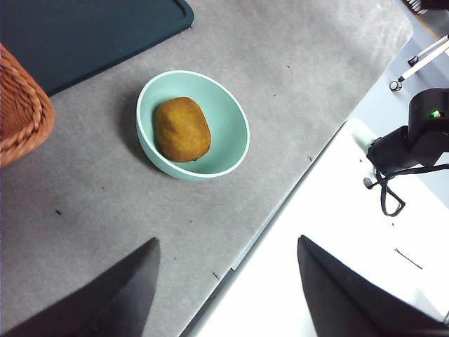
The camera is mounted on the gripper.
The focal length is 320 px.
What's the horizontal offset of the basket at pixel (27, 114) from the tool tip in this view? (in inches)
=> Left: 6.2 in.
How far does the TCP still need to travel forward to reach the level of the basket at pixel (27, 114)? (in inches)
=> 5.5 in.
